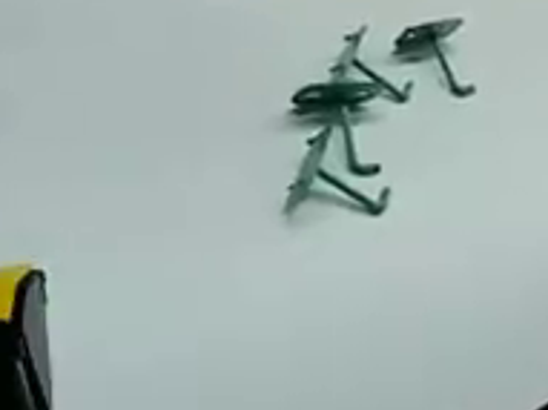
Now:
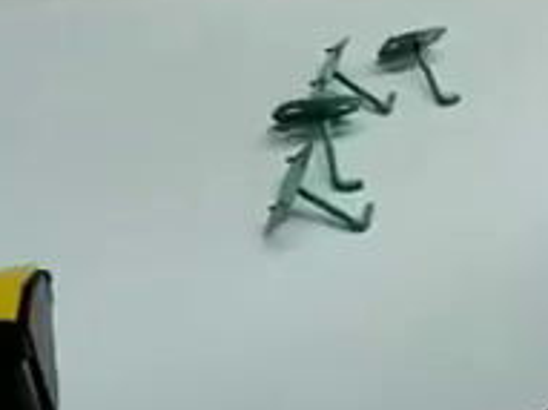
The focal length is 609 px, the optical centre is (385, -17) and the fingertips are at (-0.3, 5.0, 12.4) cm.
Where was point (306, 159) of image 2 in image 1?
[324, 142]
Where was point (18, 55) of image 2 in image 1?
[39, 38]
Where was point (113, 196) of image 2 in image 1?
[128, 178]
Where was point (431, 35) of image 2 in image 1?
[448, 27]
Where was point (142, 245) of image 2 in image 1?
[156, 226]
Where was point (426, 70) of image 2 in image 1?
[442, 60]
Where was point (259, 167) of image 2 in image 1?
[278, 148]
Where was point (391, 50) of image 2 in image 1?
[408, 39]
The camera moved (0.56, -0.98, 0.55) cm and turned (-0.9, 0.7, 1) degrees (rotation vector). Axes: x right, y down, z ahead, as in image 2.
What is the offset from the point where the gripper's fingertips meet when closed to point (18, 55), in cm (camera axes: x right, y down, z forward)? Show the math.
In image 1: (39, 38)
Lens distortion: too large to triangulate
Depth ≈ 25.4 cm
Right of the camera ≈ -17.7 cm
Down from the camera ≈ 3.5 cm
Offset = (right, down, depth) - fingertips = (-17.7, 3.5, 25.4) - (-0.3, 5.0, 12.4) = (-17.4, -1.5, 13.0) cm
Would the fingertips close on that exact spot? no
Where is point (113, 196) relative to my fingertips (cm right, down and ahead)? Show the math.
In image 1: (128, 178)
Lens distortion: too large to triangulate
Depth ≈ 22.2 cm
Right of the camera ≈ -11.2 cm
Down from the camera ≈ 8.8 cm
Offset = (right, down, depth) - fingertips = (-11.2, 8.8, 22.2) - (-0.3, 5.0, 12.4) = (-10.9, 3.8, 9.8) cm
Would the fingertips close on that exact spot? no
